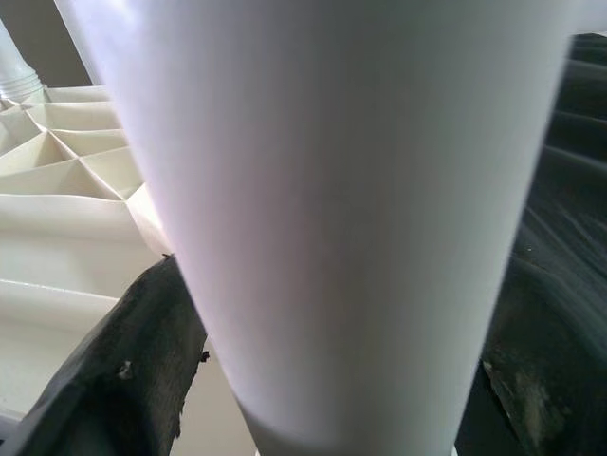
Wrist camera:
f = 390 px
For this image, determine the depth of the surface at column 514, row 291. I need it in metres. Roughly 0.066 metres.
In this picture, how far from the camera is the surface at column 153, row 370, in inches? The camera is 2.4 inches from the surface at column 153, row 370.
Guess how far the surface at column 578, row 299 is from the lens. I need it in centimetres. 6.0 centimetres.
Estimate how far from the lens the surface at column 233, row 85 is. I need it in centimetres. I'd say 3.9 centimetres.
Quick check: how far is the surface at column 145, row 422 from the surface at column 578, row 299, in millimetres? That's roughly 72 millimetres.
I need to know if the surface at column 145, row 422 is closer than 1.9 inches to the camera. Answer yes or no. No.
